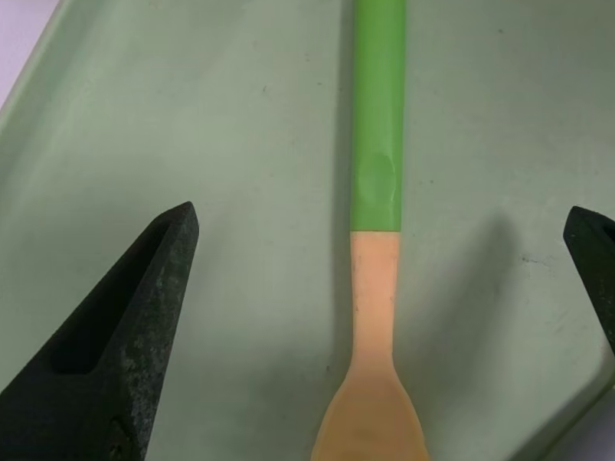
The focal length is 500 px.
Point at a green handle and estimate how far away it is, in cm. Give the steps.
Position in the image: (378, 45)
Edge pixels: (353, 95), (402, 96)
Size in pixels = sqrt((402 - 353)**2 + (96 - 95)**2) = 49 px
Real size ~ 1.4 cm
Depth = focal length * real size / size in pixels = 500 * 1.4 / 49 = 14.3 cm
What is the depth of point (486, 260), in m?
0.149
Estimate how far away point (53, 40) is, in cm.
14.8
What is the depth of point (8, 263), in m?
0.154
